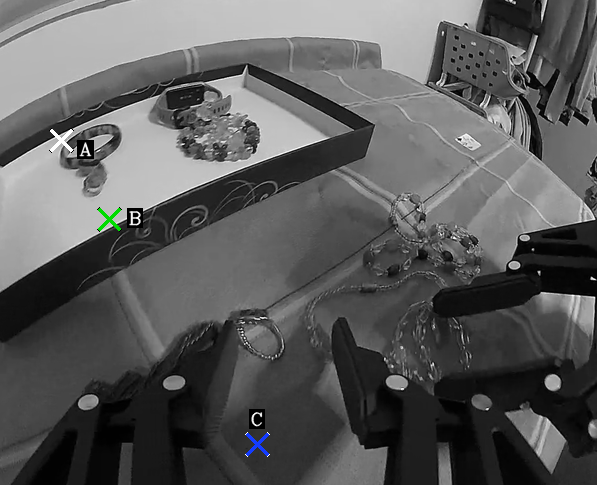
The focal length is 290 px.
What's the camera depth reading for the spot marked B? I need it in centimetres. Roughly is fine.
16 cm
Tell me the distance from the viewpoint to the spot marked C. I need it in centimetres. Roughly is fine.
10 cm
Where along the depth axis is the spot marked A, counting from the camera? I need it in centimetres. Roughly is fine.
20 cm
